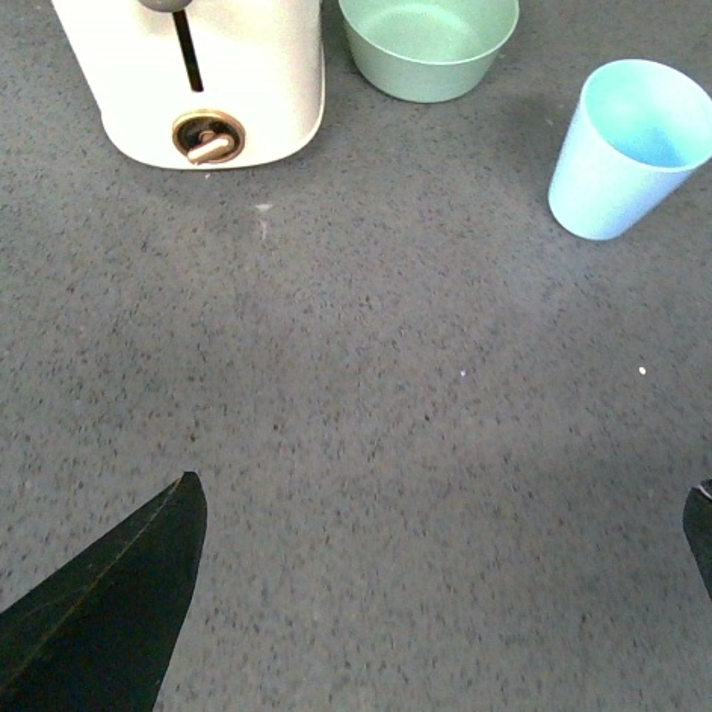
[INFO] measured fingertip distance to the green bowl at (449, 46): 41 centimetres
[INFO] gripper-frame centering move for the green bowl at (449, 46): 4 centimetres right / 6 centimetres up
